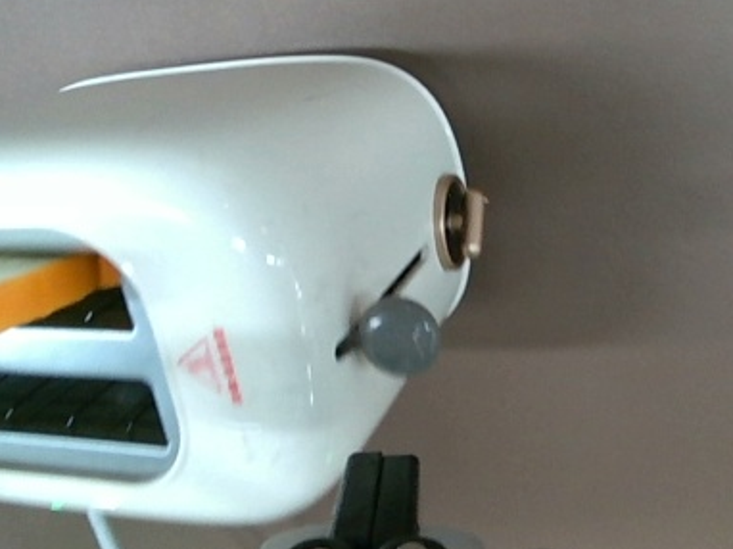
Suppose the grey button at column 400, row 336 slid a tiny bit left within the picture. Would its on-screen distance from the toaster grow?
no
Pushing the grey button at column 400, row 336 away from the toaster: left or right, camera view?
right
